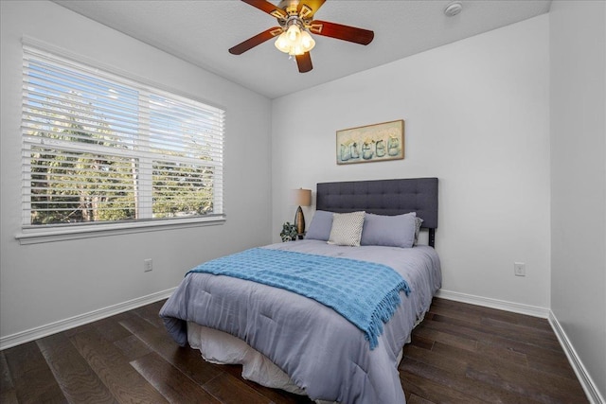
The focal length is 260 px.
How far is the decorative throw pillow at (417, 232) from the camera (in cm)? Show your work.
Edges: (418, 216), (417, 243)
Actual size ≈ 29.5 cm
Apparent size = √((418 - 417)² + (243 - 216)²) = 27 px
Depth = focal length · actual size / apparent size = 260 · 29.5 / 27 = 284.1 cm
